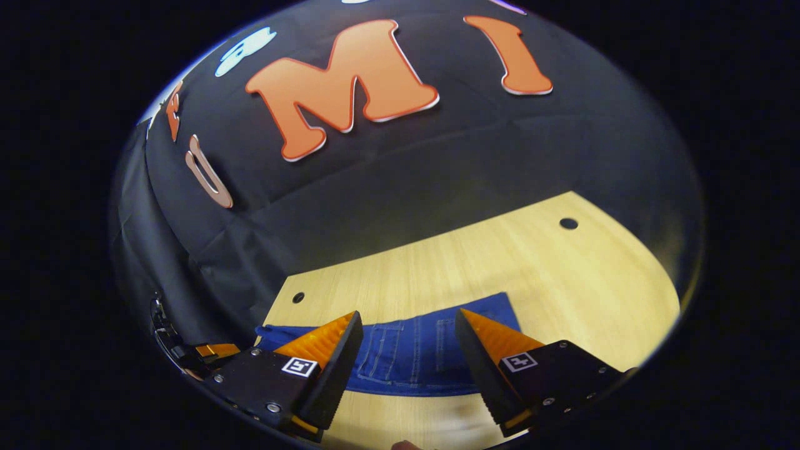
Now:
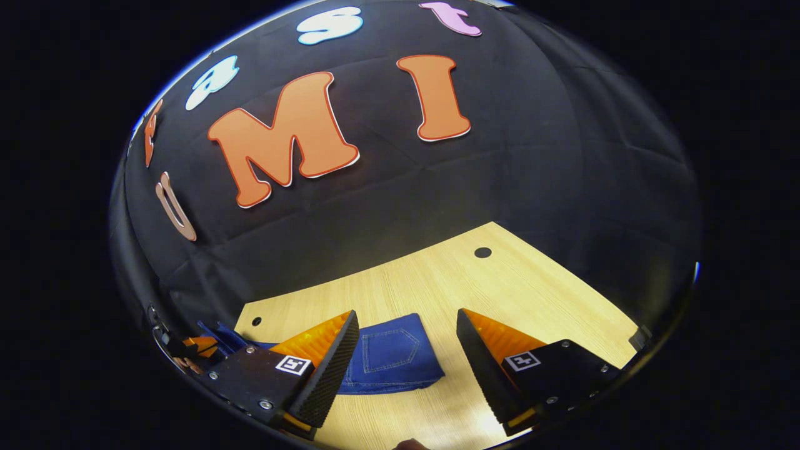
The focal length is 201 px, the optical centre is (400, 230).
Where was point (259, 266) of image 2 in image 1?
[306, 231]
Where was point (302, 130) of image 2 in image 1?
[366, 70]
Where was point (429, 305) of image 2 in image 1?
[515, 283]
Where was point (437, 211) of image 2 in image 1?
[521, 173]
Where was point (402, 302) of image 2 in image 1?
[482, 277]
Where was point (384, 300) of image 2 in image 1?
[459, 275]
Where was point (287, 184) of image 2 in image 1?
[347, 128]
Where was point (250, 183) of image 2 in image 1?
[299, 131]
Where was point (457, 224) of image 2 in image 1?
[539, 190]
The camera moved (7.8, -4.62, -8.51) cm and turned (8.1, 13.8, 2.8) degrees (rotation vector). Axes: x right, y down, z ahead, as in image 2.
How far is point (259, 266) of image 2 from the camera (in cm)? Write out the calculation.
Match in image 1: (306, 231)
Lens distortion: too large to triangulate
Depth ≈ 53.6 cm
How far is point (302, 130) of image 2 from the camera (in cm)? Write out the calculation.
Match in image 1: (366, 70)
Lens distortion: too large to triangulate
Depth ≈ 37.8 cm
